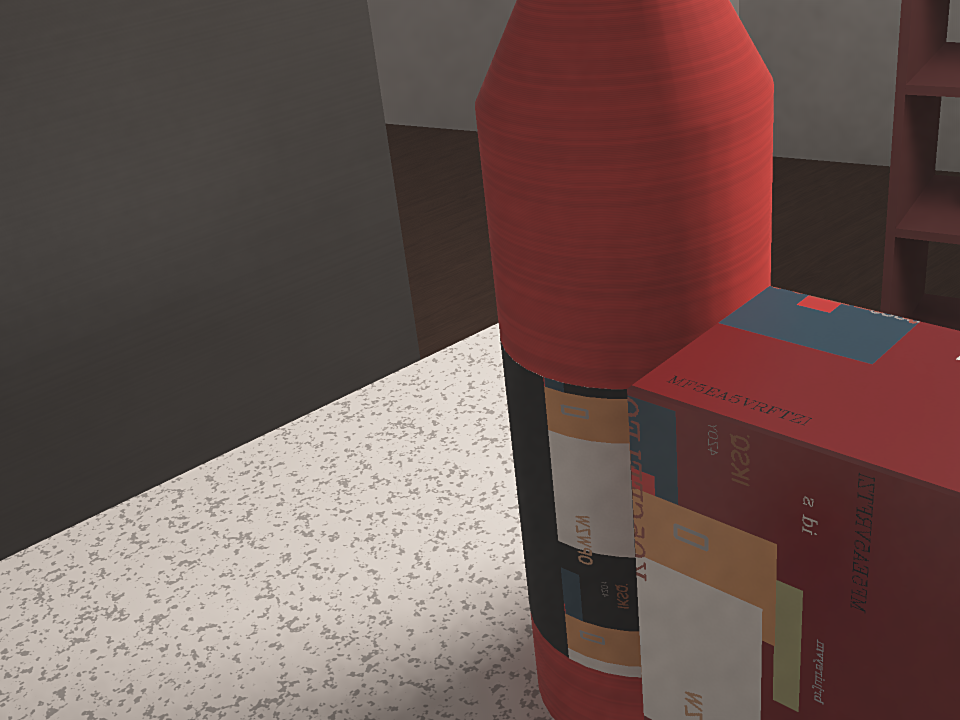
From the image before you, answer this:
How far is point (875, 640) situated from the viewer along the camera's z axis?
0.795ft

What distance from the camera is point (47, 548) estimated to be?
1.855 ft

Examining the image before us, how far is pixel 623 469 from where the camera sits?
35.1 centimetres

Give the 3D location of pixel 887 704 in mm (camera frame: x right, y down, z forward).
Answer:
(89, 75, 248)

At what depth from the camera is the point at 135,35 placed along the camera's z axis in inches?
27.29

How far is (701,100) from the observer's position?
302mm

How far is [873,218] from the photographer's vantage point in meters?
3.188

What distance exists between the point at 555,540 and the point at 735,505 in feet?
0.435

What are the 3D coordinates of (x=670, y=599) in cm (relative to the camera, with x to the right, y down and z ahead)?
(4.7, 6.0, 28.3)

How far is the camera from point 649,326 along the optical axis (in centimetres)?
32.7

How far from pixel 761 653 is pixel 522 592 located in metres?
0.237

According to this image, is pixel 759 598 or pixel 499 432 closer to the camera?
pixel 759 598

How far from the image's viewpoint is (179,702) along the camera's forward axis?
461mm

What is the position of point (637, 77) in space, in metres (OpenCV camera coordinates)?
(0.042, -0.075, 0.299)

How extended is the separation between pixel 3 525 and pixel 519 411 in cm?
49.6

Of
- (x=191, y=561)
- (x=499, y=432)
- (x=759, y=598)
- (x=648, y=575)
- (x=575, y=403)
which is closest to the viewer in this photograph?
(x=759, y=598)

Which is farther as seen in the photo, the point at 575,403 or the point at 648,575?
the point at 575,403

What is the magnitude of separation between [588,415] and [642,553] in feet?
0.231

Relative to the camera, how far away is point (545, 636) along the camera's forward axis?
412 mm

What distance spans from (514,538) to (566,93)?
10.86 inches

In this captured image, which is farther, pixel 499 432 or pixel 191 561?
pixel 499 432

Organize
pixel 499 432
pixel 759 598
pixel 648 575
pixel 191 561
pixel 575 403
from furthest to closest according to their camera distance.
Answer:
pixel 499 432
pixel 191 561
pixel 575 403
pixel 648 575
pixel 759 598

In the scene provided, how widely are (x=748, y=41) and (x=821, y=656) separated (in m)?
0.170
